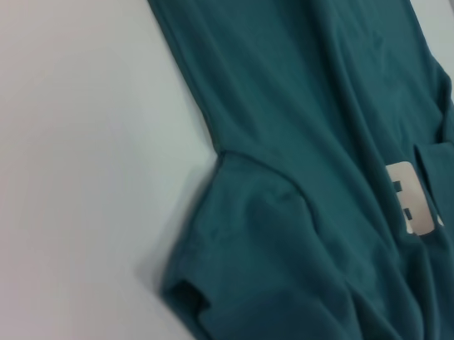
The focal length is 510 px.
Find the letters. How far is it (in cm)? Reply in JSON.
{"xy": [409, 199], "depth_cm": 36.1}
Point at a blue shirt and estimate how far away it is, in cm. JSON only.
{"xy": [333, 170], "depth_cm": 31.8}
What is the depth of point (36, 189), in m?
0.164
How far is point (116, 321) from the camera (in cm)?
16.8
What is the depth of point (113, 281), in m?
0.173
